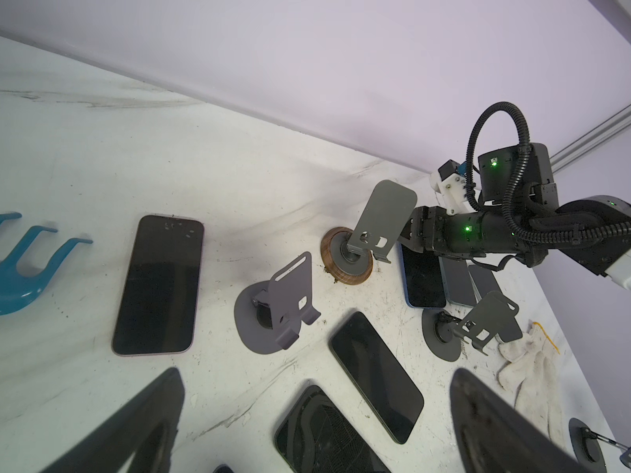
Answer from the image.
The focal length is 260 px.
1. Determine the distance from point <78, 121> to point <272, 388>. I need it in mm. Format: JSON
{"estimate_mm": 399}
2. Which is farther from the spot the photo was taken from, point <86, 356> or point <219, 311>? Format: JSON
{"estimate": "point <219, 311>"}
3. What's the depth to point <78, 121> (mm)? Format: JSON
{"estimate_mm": 347}
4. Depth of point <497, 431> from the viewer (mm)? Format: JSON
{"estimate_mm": 72}
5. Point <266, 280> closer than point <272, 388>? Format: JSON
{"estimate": false}
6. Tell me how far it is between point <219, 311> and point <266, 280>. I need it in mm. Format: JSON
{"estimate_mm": 68}
